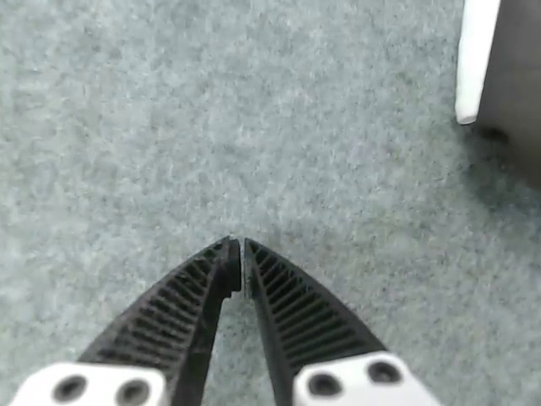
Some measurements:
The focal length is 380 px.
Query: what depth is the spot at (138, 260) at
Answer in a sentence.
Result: The distance from the camera to the spot at (138, 260) is 13 centimeters.
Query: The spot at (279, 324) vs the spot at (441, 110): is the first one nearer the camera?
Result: Yes
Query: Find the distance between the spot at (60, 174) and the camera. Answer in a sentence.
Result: The z-distance from the camera to the spot at (60, 174) is 13 centimeters.
